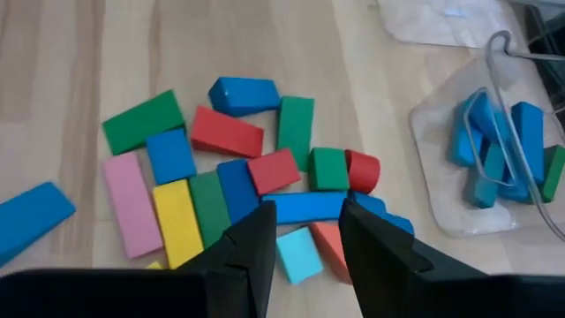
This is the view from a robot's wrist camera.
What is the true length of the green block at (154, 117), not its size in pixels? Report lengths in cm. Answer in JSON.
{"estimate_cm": 6.3}

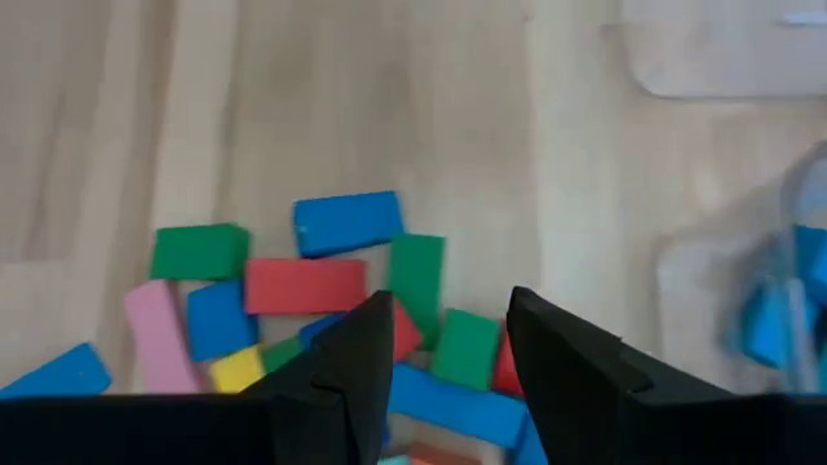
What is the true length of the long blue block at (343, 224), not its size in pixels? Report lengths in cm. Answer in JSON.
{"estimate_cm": 6.0}

